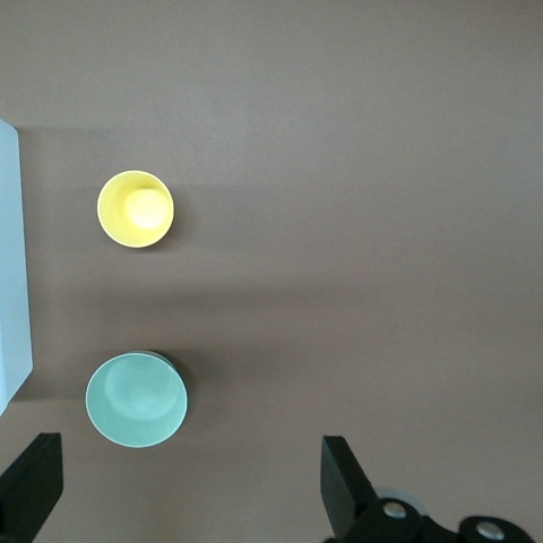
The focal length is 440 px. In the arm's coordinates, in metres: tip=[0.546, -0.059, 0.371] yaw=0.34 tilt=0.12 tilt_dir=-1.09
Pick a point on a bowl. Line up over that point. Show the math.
Bowl: pixel (136, 398)
Going straight down, the gripper lands at: (208, 264)
Offset right in the picture ≈ -0.098 m
Offset up in the picture ≈ -0.175 m
Picture right, in the arm's axes = (cos(yaw), sin(yaw)) = (cos(0.34), sin(0.34)) = (0.943, 0.333)
Picture up, in the arm's axes = (-sin(yaw), cos(yaw)) = (-0.333, 0.943)
Move = offset right × picture right + offset up × picture up = -0.098 × (0.943, 0.333) + (-0.175) × (-0.333, 0.943) = (-0.034, -0.198) m
Goal = tip + move = (0.546, -0.059) + (-0.034, -0.198) = (0.512, -0.257) m
Length of the move = √((-0.034)² + (-0.198)²) = 0.201 m
Already lined up (within 0.02 m)? 0.201 ≥ 0.02, so no
